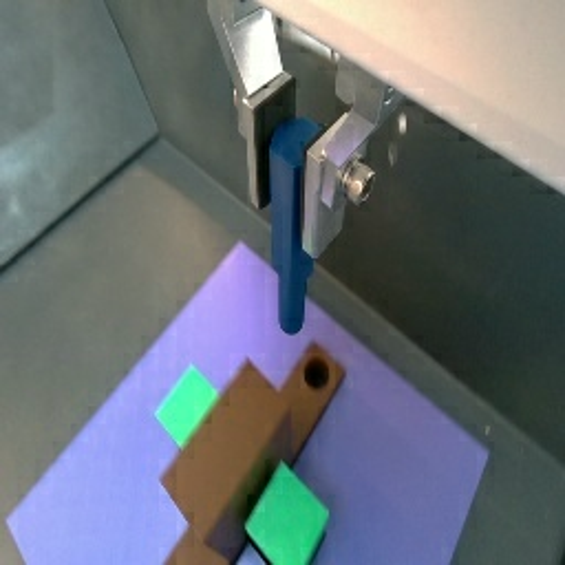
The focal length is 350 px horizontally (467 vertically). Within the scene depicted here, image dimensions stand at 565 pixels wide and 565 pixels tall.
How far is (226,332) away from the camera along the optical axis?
0.279 meters

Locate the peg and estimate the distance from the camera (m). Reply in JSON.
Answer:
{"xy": [288, 232], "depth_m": 0.147}

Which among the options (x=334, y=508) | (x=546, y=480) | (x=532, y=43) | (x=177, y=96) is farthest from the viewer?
(x=177, y=96)

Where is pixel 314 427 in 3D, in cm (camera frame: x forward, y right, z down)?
(23.7, 2.6, 7.5)

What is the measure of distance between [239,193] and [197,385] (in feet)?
0.815

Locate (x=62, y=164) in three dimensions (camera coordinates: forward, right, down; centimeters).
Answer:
(42.4, -26.5, -11.0)

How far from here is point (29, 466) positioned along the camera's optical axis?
0.965 feet

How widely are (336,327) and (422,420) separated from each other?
0.080 metres

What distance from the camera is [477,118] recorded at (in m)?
0.065

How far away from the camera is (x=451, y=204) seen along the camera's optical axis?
255 mm

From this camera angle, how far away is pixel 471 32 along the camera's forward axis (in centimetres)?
6.1

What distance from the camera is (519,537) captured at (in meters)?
0.252

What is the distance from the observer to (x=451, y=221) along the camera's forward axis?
0.855 feet

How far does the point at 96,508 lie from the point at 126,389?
0.206ft

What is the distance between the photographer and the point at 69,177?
42.8 centimetres

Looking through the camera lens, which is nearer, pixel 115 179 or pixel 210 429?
pixel 210 429

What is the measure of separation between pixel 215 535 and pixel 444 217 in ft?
0.742
